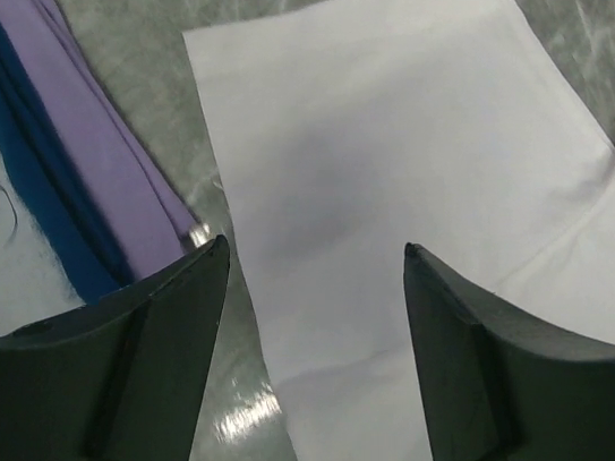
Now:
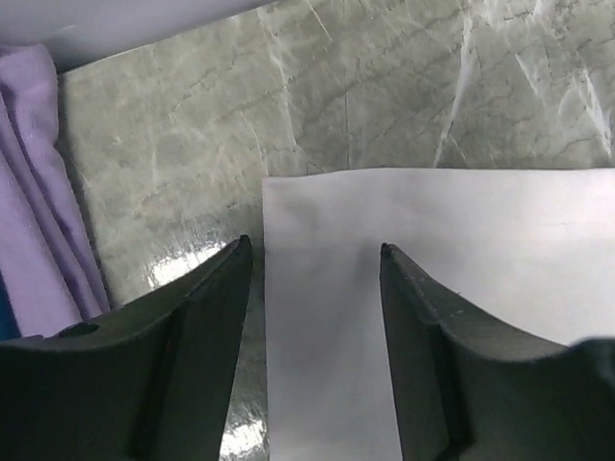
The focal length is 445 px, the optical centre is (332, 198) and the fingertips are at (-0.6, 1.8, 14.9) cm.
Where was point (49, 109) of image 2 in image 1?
out of view
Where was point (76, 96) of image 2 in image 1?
out of view
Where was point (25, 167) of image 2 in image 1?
out of view
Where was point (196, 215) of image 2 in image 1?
[138, 3]
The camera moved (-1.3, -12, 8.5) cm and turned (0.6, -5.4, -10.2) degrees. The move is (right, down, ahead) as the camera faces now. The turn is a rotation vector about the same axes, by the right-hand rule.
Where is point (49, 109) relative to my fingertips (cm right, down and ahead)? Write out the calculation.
In image 1: out of view, so can't triangulate
Depth by eye ~ 14.4 cm
Right of the camera = (x - centre x) * depth / focal length = (49 - 332) * 14.4 / 445 = -9.2 cm
Down from the camera = (y - centre y) * depth / focal length = (109 - 198) * 14.4 / 445 = -2.9 cm
From the fingertips = (right, down, depth) - fingertips = (-9.2, -2.9, 14.4) - (-0.6, 1.8, 14.9) = (-8.6, -4.7, -0.5) cm
Is that point where the fingertips would close? no
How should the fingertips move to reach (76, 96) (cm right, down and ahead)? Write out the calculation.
In image 1: out of view, so can't triangulate
Depth by eye ~ 15.1 cm
Right of the camera = (x - centre x) * depth / focal length = (76 - 332) * 15.1 / 445 = -8.7 cm
Down from the camera = (y - centre y) * depth / focal length = (96 - 198) * 15.1 / 445 = -3.5 cm
From the fingertips = (right, down, depth) - fingertips = (-8.7, -3.5, 15.1) - (-0.6, 1.8, 14.9) = (-8.1, -5.3, 0.2) cm
Is that point where the fingertips would close? no
